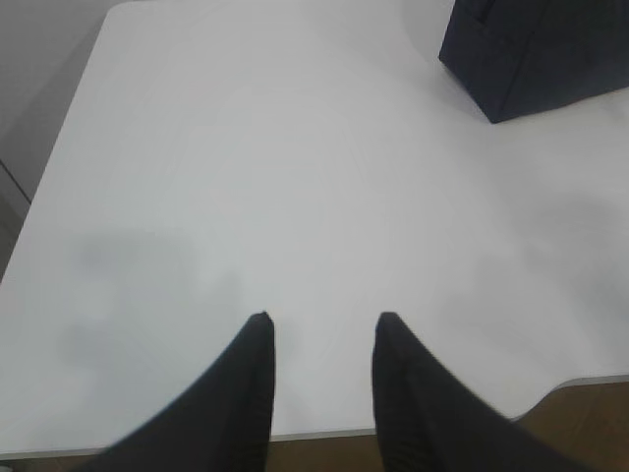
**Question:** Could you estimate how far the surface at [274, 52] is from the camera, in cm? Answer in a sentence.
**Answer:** Looking through the camera, the surface at [274, 52] is about 62.4cm away.

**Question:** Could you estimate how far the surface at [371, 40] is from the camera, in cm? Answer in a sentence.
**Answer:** Looking through the camera, the surface at [371, 40] is about 63.8cm away.

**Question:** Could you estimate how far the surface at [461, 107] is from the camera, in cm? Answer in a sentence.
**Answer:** Looking through the camera, the surface at [461, 107] is about 55.1cm away.

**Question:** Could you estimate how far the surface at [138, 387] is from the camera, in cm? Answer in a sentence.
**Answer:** Looking through the camera, the surface at [138, 387] is about 35.4cm away.

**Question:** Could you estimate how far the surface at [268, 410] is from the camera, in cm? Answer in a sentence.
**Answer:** Looking through the camera, the surface at [268, 410] is about 10.8cm away.

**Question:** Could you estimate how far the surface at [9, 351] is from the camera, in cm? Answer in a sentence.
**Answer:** Looking through the camera, the surface at [9, 351] is about 37.3cm away.

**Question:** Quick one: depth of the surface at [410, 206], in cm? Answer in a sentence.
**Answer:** The photo places the surface at [410, 206] at a depth of 46.0cm.

